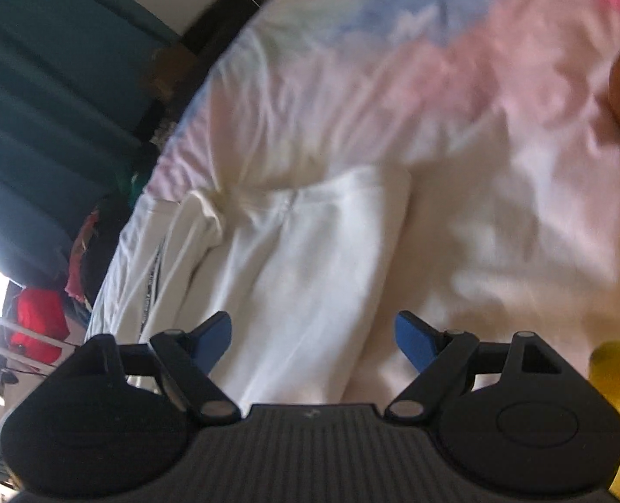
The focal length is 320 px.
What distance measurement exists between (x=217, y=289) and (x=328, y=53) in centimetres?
33.1

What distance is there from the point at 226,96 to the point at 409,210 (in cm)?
45.5

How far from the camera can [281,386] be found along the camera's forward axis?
0.199 m

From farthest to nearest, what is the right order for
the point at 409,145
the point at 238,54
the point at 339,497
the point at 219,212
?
the point at 238,54, the point at 219,212, the point at 409,145, the point at 339,497

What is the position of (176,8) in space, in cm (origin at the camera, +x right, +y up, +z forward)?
(-70.1, 125.2, 121.0)

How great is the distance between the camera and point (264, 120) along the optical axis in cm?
40.9

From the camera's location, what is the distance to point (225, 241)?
0.329m

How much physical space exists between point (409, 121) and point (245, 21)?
1153 mm

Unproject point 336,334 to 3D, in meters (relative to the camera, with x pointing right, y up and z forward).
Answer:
(0.016, -0.050, 0.187)

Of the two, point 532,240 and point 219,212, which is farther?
point 219,212

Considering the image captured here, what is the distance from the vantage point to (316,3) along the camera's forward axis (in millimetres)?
476

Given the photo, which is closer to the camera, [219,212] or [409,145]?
[409,145]

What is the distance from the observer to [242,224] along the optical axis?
31.9cm

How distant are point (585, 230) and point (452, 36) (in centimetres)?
23.0

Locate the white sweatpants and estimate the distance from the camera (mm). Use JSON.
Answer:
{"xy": [308, 266], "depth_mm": 232}

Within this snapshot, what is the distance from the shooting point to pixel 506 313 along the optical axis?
137 mm

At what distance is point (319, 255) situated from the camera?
228mm

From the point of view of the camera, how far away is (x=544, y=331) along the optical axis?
11.8 cm
